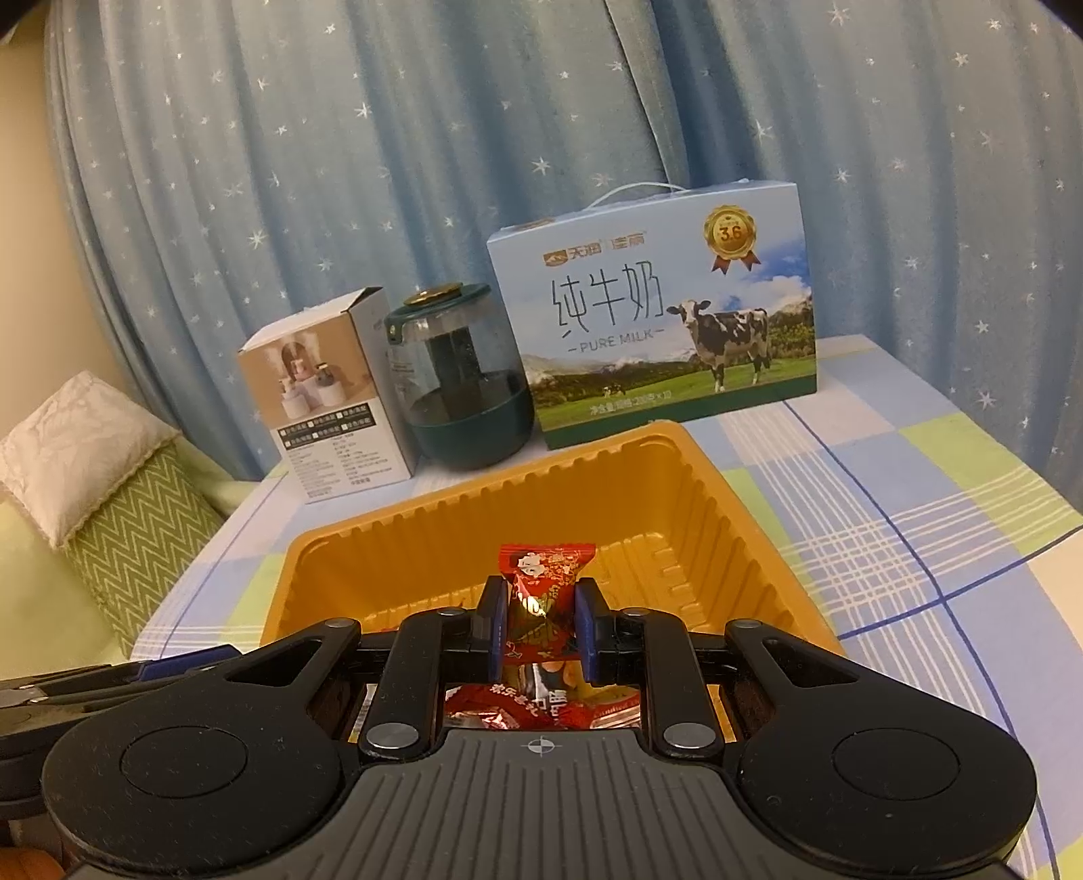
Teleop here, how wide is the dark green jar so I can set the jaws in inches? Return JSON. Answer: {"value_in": 4.5}
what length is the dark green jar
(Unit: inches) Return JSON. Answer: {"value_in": 6.7}
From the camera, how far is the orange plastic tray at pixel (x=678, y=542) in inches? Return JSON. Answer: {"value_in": 11.8}
